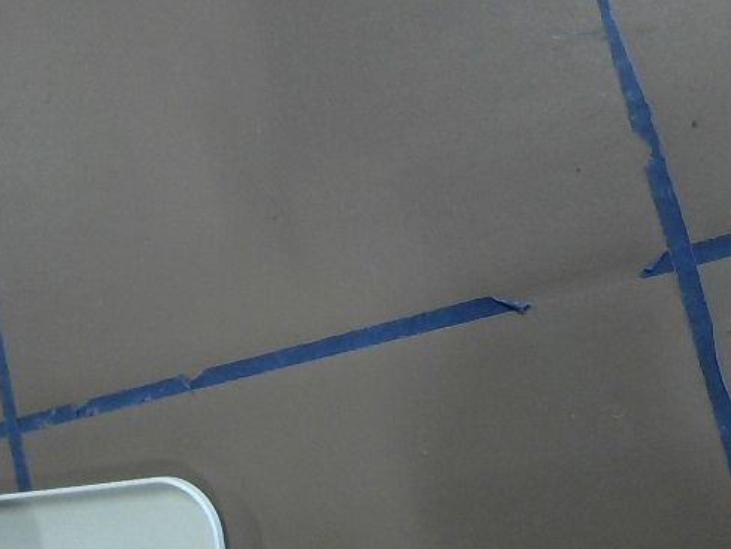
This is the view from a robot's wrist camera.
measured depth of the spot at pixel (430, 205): 0.35 meters
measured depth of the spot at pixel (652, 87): 0.31 meters
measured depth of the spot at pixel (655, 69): 0.31 meters
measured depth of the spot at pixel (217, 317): 0.39 meters
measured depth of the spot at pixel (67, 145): 0.42 meters
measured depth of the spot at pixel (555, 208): 0.33 meters
